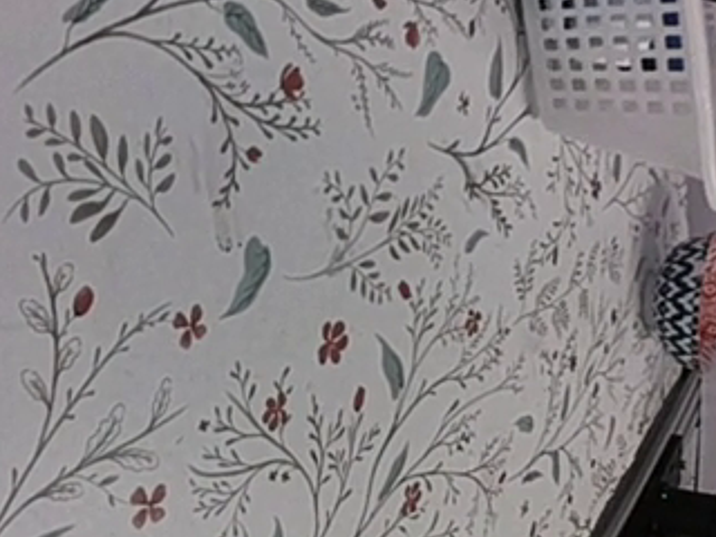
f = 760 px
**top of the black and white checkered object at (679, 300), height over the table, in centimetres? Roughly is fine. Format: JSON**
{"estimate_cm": 5}

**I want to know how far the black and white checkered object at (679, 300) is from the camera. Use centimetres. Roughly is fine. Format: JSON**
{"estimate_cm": 55}

